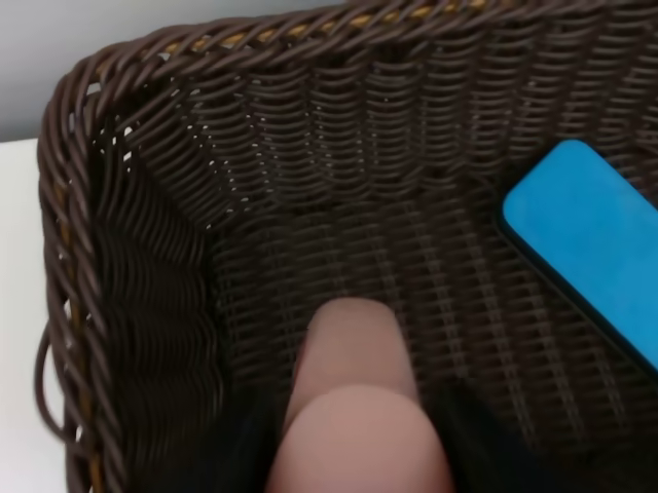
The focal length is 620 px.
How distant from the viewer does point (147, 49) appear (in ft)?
0.68

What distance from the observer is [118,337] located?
19.4 centimetres

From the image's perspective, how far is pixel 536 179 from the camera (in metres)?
0.27

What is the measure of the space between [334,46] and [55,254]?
109 mm

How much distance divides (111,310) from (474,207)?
0.533ft

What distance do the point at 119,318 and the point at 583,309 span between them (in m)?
0.18

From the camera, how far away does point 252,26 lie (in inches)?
8.08

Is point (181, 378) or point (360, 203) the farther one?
point (360, 203)

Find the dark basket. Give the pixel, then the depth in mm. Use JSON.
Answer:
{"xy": [155, 257], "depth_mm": 234}

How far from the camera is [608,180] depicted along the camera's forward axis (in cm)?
26.7

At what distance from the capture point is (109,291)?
0.645 feet

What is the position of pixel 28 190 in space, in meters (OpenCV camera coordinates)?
(-0.132, -0.023, 0.278)

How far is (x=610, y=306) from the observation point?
257mm

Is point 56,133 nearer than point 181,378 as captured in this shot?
Yes

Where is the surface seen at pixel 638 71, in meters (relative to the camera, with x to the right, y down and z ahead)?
(0.118, -0.065, 0.239)

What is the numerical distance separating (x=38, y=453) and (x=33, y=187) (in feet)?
0.37

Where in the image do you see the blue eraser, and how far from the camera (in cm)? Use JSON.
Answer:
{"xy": [592, 247], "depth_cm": 26.2}

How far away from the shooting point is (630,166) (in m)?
0.28

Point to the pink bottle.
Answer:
[355,402]

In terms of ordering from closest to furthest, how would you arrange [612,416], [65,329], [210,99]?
[65,329] → [210,99] → [612,416]
